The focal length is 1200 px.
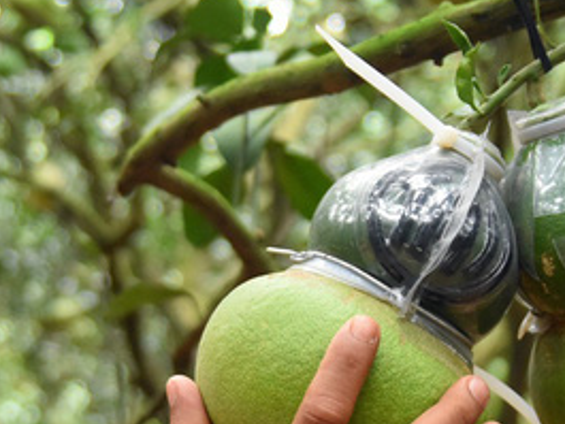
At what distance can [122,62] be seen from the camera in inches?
148

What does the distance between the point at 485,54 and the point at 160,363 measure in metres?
2.27

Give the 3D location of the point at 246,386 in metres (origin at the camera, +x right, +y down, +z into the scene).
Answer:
(-0.03, 0.14, 0.96)

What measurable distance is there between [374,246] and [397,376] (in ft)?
0.34

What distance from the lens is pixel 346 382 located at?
34.9 inches

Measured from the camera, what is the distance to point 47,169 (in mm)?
4131

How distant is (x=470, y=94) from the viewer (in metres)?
0.95

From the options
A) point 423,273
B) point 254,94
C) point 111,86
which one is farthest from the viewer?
point 111,86

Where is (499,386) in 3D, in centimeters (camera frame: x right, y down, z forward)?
(19, 16, 109)

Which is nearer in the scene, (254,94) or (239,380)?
(239,380)

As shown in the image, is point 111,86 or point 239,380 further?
point 111,86

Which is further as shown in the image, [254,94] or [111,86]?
[111,86]

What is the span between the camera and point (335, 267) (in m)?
0.99

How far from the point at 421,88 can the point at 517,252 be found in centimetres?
363

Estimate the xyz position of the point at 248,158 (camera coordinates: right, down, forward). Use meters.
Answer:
(-0.04, -0.06, 1.44)

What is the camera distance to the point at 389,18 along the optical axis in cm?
391

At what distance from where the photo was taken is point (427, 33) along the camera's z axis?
3.59 ft

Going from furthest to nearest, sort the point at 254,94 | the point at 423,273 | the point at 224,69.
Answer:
the point at 224,69
the point at 254,94
the point at 423,273

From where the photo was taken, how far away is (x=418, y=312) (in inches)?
38.3

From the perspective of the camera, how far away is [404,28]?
1.11 metres

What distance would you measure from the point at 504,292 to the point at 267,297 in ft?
0.61

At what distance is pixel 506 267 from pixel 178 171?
54 cm

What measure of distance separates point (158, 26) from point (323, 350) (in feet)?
9.85
